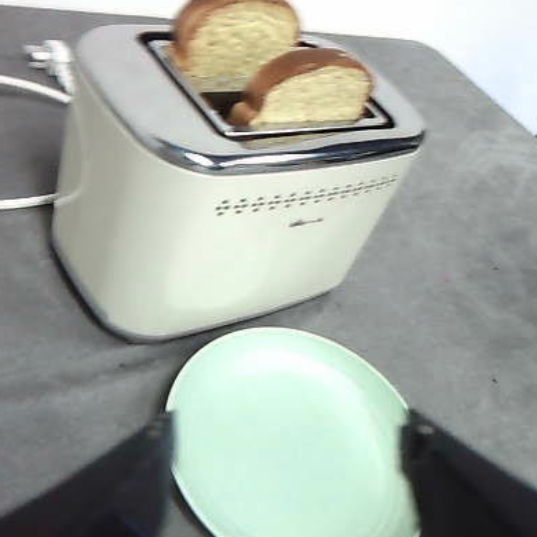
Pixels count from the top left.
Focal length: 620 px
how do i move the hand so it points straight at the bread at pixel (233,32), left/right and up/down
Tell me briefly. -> 3.8 cm left and 9.6 cm up to line up with the bread at pixel (233,32).
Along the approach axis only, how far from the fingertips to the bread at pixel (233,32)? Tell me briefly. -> Approximately 34.9 cm.
